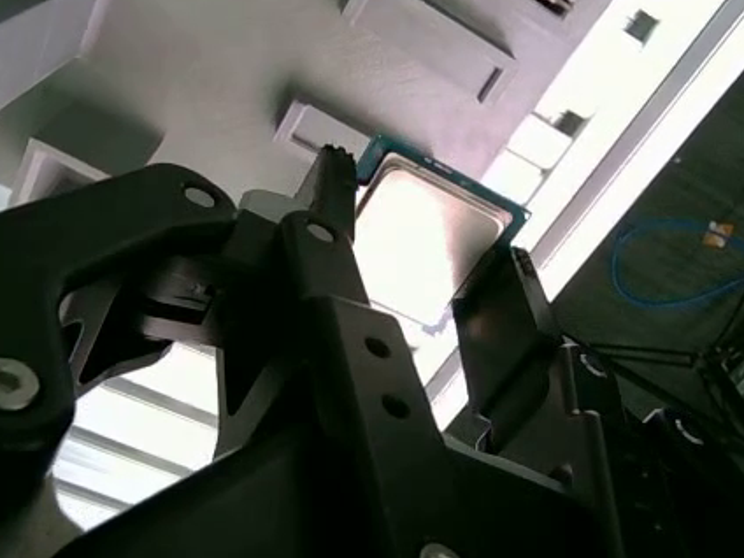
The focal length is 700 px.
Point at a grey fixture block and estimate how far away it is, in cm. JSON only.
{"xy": [432, 37], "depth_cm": 22.3}
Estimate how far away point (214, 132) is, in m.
0.248
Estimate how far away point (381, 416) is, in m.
0.078
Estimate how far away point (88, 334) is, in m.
0.095
